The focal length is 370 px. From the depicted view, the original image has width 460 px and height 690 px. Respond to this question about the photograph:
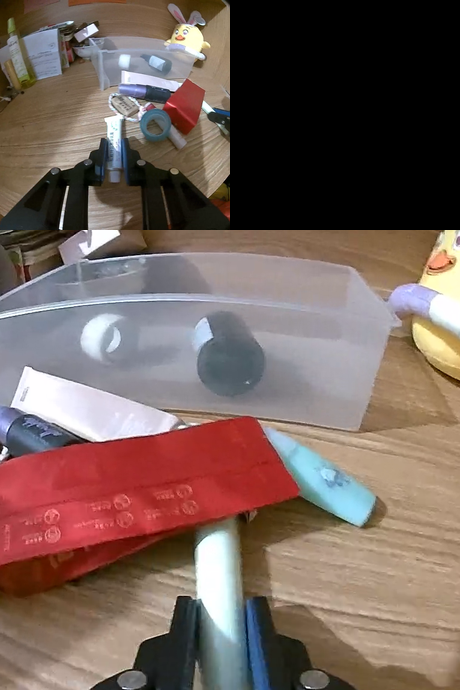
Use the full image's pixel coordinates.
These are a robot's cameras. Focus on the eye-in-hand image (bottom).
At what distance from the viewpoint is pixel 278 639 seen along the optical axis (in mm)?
89

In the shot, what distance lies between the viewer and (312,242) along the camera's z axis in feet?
1.142

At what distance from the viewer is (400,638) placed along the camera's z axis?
115 millimetres

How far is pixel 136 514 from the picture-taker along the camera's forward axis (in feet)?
0.415

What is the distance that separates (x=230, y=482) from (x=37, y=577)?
0.270 ft

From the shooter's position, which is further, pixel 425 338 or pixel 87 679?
pixel 425 338

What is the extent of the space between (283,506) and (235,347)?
86 mm

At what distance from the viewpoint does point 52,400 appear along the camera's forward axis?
0.194 m

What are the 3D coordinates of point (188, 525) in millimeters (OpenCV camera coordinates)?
(-14, 23, 126)

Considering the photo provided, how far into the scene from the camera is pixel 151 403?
0.222m

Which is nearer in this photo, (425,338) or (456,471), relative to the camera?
(456,471)

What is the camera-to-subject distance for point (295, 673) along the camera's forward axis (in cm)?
7.6

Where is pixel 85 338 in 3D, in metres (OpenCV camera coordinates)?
(-0.080, -0.072, 0.192)

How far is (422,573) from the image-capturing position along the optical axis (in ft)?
0.451

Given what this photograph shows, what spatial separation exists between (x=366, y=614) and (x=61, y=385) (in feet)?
0.636

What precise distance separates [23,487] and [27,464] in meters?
0.013

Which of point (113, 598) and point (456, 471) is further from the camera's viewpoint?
point (456, 471)
